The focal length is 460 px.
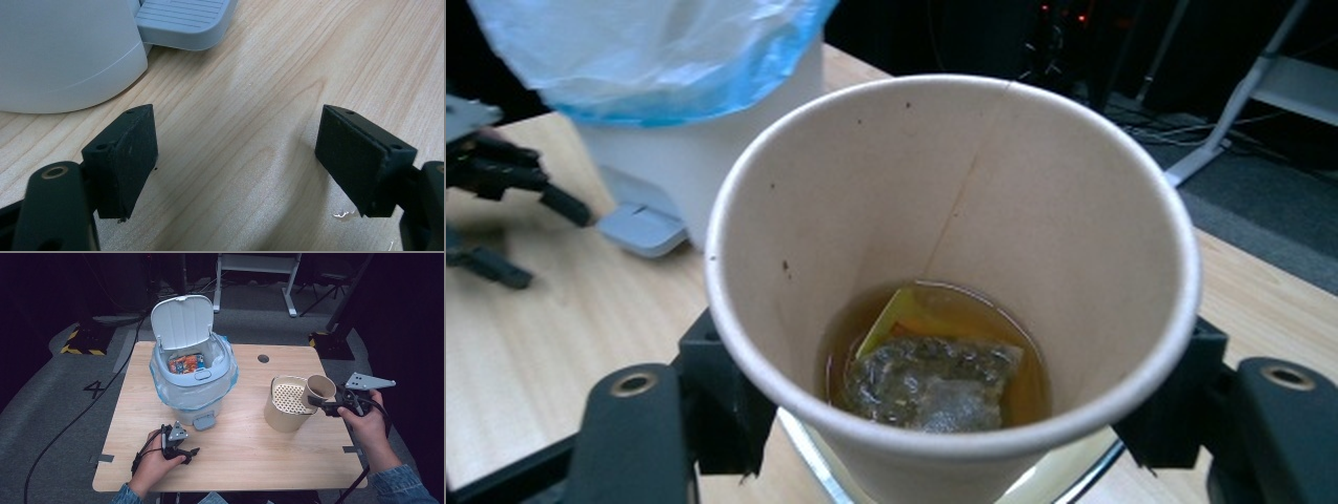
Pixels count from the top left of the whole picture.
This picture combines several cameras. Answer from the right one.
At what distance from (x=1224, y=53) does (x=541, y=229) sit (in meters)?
2.207

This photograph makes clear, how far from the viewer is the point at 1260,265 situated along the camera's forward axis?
1.350ft

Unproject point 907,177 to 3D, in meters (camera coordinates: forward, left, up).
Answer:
(0.108, -0.004, 0.017)

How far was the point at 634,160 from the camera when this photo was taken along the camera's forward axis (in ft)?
1.065

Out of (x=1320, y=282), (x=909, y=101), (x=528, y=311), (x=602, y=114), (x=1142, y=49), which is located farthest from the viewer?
(x=1142, y=49)

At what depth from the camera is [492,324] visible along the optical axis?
330 mm

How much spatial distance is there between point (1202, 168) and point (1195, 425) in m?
2.038

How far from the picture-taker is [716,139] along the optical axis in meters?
0.308

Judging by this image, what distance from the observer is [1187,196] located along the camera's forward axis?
5.295 feet

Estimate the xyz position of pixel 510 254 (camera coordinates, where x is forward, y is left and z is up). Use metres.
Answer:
(0.380, 0.319, -0.003)

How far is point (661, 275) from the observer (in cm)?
37.0

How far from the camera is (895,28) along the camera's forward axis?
5.561 feet

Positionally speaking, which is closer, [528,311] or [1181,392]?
[1181,392]

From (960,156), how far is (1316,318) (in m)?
0.434

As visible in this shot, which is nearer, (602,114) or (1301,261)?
(602,114)

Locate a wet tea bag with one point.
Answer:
(931, 381)

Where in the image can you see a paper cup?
[952, 274]

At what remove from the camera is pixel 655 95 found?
26.7 centimetres
